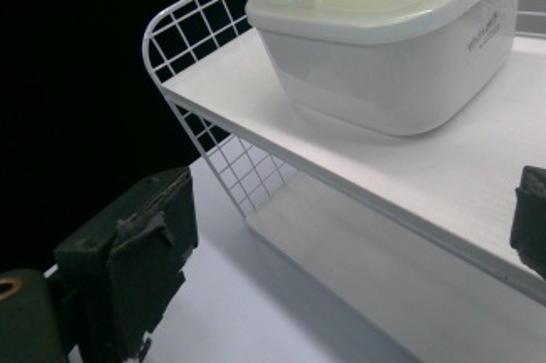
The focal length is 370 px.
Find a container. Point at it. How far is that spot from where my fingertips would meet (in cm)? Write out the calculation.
Where the fingertips would meet: pixel (351, 183), depth: about 11.2 cm
Container: pixel (387, 54), depth: about 14.5 cm
Forward = object depth - fingertip depth = 14.5 - 11.2 = 3.3 cm
Right of the fingertips: about 1.7 cm
Down from the fingertips: about -4.9 cm
Straight-line distance = sqrt(forward^2 + right^2 + down^2) = sqrt(3.3^2 + 1.7^2 + (-4.9)^2) = 6.1 cm
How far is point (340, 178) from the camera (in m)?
0.174
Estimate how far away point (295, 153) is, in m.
0.197
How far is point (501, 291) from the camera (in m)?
0.295
